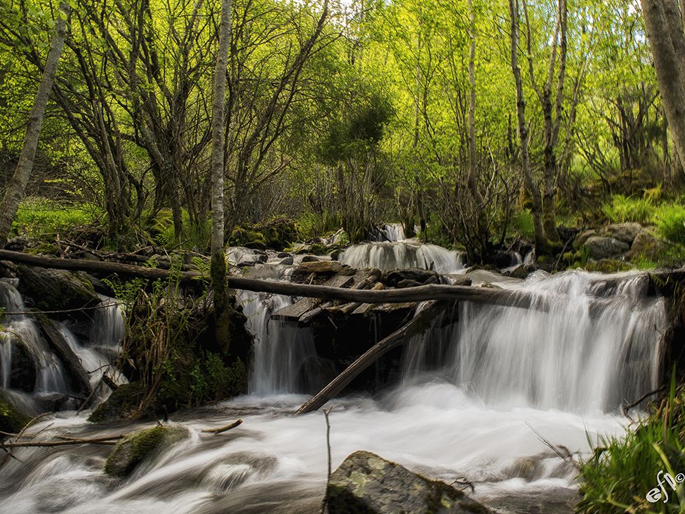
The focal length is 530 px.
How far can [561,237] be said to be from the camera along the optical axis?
12311 mm

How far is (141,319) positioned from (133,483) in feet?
7.91

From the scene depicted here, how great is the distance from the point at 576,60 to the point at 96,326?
1431 centimetres

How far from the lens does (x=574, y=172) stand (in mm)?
18801

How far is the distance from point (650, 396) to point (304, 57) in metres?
7.88

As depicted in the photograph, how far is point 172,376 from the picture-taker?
22.6ft

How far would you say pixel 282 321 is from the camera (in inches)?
337

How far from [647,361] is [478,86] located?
10.6 metres

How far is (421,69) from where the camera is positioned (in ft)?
43.8

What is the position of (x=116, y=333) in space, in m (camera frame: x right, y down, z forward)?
(-3.54, 1.19, 8.29)

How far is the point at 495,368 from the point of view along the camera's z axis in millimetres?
7314

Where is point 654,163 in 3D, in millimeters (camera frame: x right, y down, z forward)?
(9245, -2778, 15931)

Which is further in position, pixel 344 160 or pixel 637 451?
pixel 344 160

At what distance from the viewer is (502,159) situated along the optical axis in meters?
14.9

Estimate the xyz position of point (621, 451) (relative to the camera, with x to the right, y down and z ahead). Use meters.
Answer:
(1.54, 1.07, 2.97)

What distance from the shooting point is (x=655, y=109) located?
18.6 metres

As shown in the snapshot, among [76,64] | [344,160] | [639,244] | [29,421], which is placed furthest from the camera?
[344,160]

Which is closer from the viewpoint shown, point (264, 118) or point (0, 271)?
point (0, 271)

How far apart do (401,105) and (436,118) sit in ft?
7.28

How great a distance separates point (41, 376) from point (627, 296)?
7571mm

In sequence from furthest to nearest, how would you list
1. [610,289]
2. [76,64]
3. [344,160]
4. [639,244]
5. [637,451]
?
[344,160] → [76,64] → [639,244] → [610,289] → [637,451]

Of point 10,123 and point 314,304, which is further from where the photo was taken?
point 10,123

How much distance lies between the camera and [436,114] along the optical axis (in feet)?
53.5
